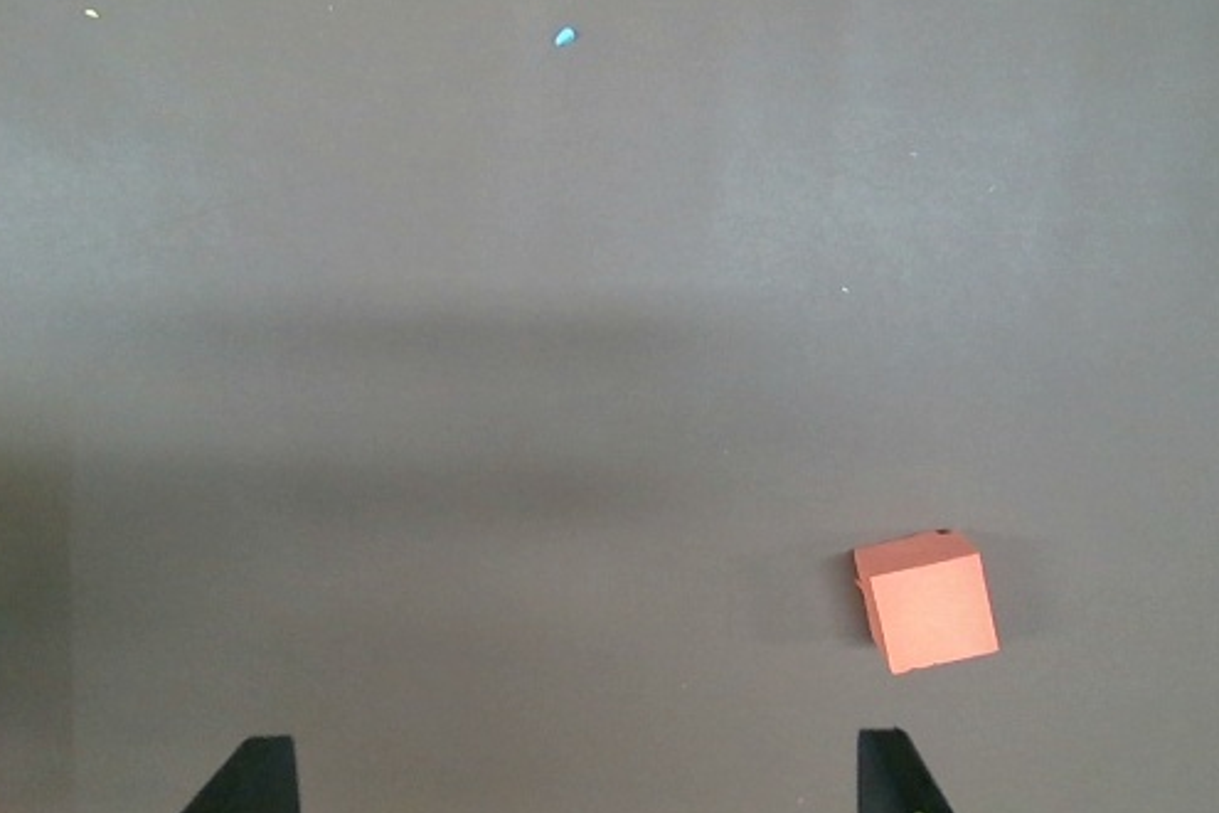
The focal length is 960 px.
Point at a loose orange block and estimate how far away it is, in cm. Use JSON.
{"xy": [927, 602], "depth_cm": 52.9}
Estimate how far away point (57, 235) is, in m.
0.594
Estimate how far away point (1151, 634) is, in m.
0.582
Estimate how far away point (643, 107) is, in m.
0.559
